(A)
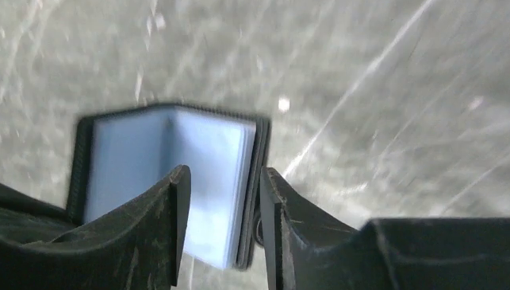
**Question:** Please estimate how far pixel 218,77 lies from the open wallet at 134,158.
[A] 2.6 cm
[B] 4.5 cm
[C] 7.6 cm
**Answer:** [C] 7.6 cm

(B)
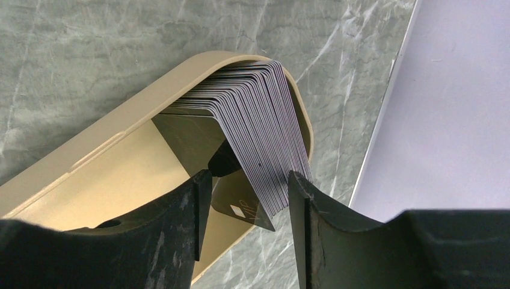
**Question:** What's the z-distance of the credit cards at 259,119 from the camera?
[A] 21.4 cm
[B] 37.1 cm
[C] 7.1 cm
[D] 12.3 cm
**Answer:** [D] 12.3 cm

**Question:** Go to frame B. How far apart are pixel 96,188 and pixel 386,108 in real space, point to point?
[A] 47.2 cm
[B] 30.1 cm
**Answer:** [B] 30.1 cm

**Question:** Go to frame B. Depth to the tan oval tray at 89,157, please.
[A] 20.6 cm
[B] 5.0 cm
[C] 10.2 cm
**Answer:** [C] 10.2 cm

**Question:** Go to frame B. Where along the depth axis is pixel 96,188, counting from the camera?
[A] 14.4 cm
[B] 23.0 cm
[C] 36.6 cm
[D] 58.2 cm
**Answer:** [A] 14.4 cm

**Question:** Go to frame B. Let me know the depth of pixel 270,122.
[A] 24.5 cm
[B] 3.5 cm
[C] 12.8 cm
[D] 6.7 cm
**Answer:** [C] 12.8 cm

